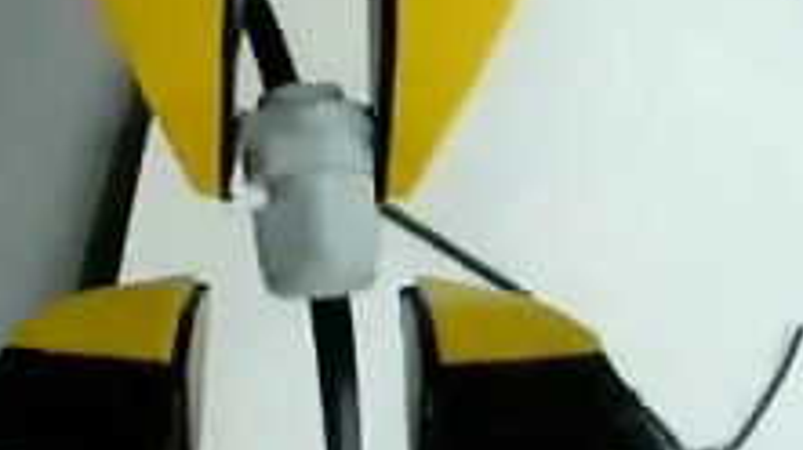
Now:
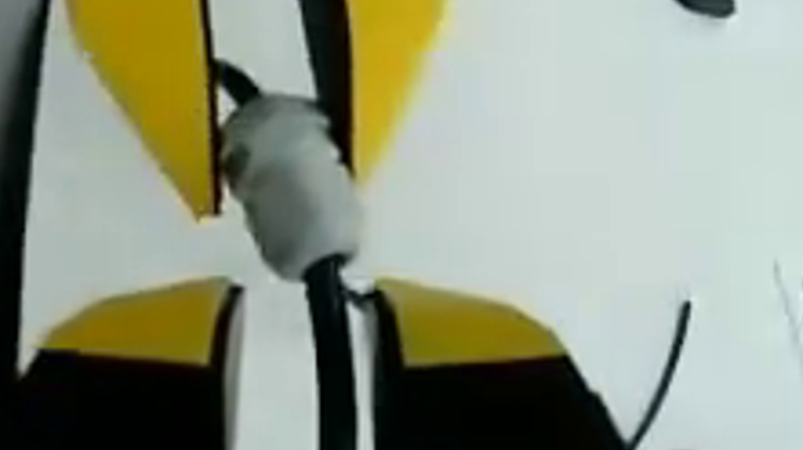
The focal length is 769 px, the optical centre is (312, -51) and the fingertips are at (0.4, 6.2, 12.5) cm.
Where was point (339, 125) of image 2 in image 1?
[380, 106]
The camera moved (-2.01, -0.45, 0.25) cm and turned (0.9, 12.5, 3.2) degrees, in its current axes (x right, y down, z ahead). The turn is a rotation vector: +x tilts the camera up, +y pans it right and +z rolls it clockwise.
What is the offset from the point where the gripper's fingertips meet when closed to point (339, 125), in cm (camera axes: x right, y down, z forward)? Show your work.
Match in image 1: (380, 106)
Lens distortion: small
Corrected for the turn = (380, 106) rotated by (-0.9, -12.5, -3.2) degrees = (221, 120)
Parallax in x = 221 − 339 = -118 px
Pixels from centre = 221 − 312 = -91 px
Depth = (focal length × move right − pixels from centre × move ahead) ÷ parallax = (769 × (-2.01) − (-91) × 0.25) ÷ (-118) = (-1545.69 − (-22.75)) ÷ (-118) = -1522.94 ÷ (-118) = 12.9 cm
Right of the camera = (x − centre x) × depth ÷ focal length = (339 − 312) × 12.9 ÷ 769 = 0.5 cm
Down from the camera = (y − centre y) × depth ÷ focal length = (125 − (-51)) × 12.9 ÷ 769 = 3.0 cm
From the fingertips = (right, down, depth) − fingertips = (0.5, 3.0, 12.9) − (0.4, 6.2, 12.5) = (0.1, -3.2, 0.4) cm
Between the fingers? no
